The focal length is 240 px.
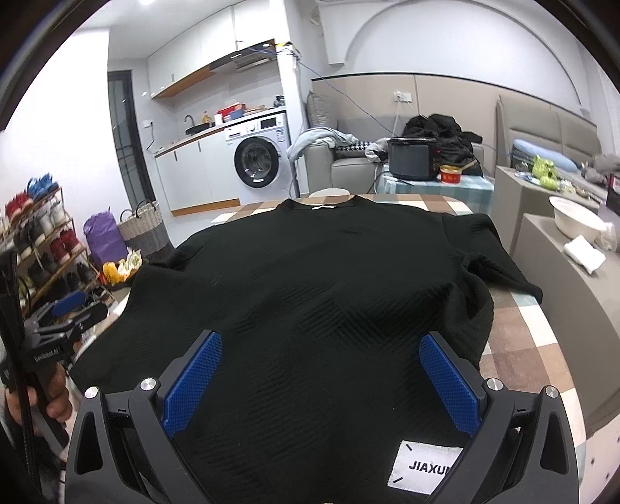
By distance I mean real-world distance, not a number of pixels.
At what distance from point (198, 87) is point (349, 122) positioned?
2.179 m

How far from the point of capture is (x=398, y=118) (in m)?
2.175

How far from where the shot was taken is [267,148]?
6.690 feet

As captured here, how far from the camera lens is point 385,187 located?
46.32 inches

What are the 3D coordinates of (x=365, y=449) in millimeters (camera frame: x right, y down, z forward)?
(34, 133, 137)

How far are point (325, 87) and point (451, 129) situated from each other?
4.889 ft

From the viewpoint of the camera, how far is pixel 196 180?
98.69 inches

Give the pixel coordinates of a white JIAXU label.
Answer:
(424, 468)

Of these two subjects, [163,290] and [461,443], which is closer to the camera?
[461,443]

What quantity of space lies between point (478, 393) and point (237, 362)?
0.703 ft

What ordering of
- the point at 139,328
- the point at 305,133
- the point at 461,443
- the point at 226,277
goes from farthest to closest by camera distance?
the point at 305,133 > the point at 226,277 > the point at 139,328 > the point at 461,443

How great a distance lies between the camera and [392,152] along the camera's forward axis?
3.765ft

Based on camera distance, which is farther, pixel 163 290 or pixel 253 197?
pixel 253 197

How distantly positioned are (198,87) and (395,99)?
260.5 cm

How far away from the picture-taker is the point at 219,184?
2.493 meters

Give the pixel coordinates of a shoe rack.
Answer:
(39,240)

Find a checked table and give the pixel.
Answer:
(522,330)

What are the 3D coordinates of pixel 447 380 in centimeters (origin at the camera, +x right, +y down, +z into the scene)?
(5.6, 4.9, 8.5)

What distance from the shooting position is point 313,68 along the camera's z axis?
204.8 cm

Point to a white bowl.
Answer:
[577,221]

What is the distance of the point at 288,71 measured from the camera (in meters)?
1.686
